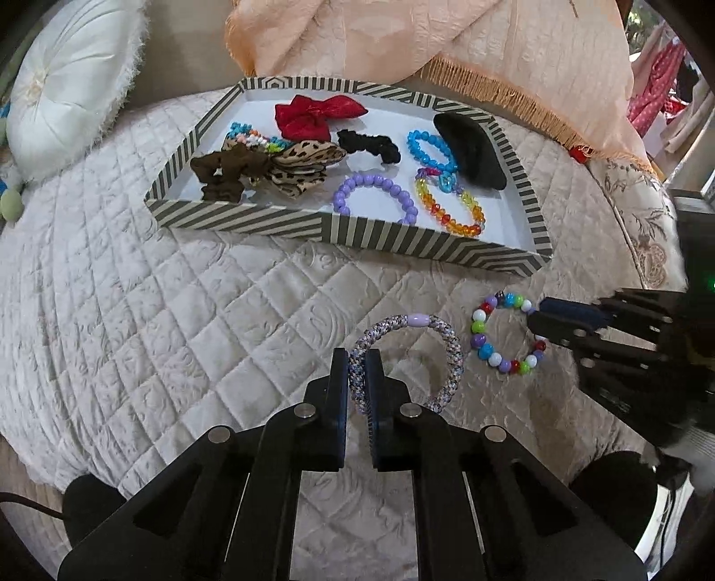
Is it more than 5.3in from the camera to the point at [201, 100]? yes
Is it more than 5in from the camera to the point at [471, 209]? yes
Is it more than 20in from the camera to the striped tray at pixel [250, 221]? no
Is it more than 9in from the camera to the cream quilted cushion at pixel [156, 313]? no
Is it more than 5in from the camera to the point at [480, 303]? yes
